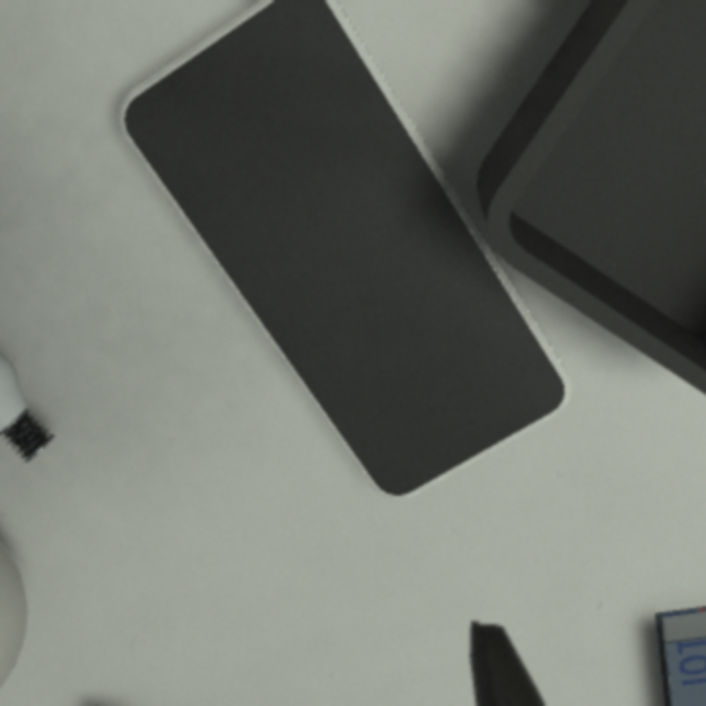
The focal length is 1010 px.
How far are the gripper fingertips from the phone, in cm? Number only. 18.7
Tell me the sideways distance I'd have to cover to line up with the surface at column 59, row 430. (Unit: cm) left: 8.3
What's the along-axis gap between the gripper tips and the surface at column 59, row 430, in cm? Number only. 19.9
